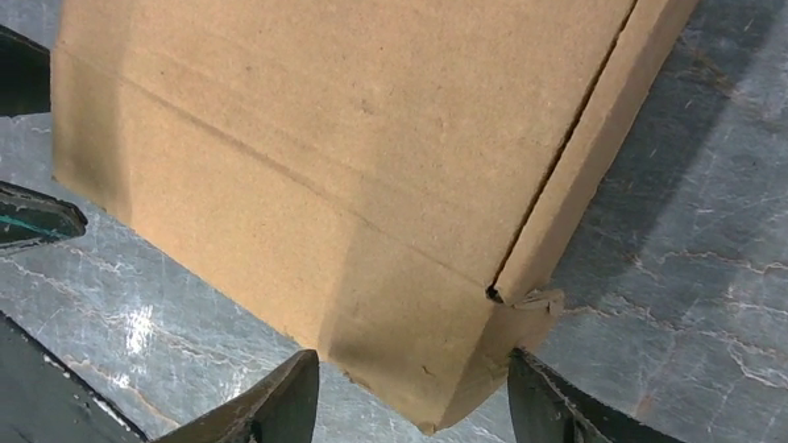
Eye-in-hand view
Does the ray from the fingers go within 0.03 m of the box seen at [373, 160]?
nope
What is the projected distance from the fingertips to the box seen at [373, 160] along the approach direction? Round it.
approximately 0.03 m
